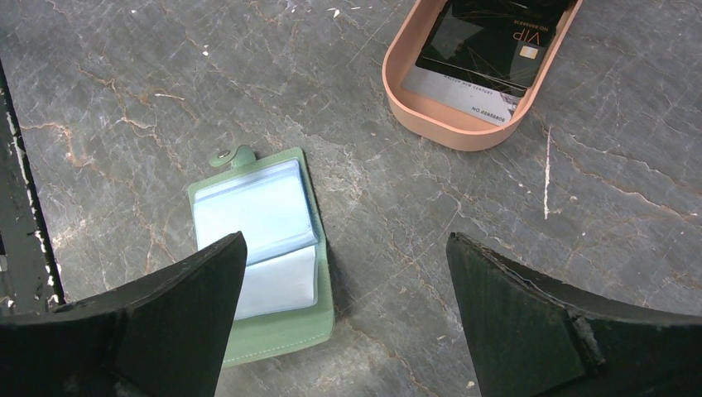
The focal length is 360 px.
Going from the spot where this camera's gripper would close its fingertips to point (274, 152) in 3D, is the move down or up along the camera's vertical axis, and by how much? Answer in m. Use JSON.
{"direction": "up", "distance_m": 0.056}

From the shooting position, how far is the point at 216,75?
328 millimetres

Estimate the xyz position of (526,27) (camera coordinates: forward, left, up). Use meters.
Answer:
(0.267, -0.134, 0.130)

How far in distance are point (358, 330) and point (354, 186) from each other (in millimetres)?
105

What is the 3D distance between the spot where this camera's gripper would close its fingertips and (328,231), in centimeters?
12.4

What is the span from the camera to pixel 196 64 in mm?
336

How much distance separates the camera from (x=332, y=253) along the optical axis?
26.8 centimetres

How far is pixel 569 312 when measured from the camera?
2.73 inches

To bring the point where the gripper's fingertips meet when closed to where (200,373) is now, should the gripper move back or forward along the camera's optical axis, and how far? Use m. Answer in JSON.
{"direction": "back", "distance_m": 0.046}

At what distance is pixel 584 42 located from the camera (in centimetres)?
26.5

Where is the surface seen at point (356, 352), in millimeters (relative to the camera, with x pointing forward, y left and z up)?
(249, -5, -107)

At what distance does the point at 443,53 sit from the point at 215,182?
0.211m

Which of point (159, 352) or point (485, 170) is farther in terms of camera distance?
point (485, 170)

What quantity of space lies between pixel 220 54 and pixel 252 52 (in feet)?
0.106

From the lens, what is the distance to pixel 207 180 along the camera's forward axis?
0.302 meters

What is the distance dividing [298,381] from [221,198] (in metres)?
0.150

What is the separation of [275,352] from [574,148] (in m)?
0.241

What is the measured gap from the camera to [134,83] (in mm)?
346

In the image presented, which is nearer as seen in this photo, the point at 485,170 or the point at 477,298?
the point at 477,298

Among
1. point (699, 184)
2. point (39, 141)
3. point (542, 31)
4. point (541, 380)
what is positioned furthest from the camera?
point (39, 141)

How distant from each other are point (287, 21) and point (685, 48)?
0.307m

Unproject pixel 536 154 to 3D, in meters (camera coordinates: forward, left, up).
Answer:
(0.254, -0.133, 0.033)

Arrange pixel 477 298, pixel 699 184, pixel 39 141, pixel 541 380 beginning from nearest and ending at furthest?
pixel 541 380 < pixel 477 298 < pixel 699 184 < pixel 39 141

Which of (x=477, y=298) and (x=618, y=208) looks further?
(x=618, y=208)

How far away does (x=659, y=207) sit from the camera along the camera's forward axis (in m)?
0.231

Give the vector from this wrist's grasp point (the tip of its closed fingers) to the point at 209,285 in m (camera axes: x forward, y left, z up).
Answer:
(-0.040, 0.041, -0.010)

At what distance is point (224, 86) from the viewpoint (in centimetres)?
32.3
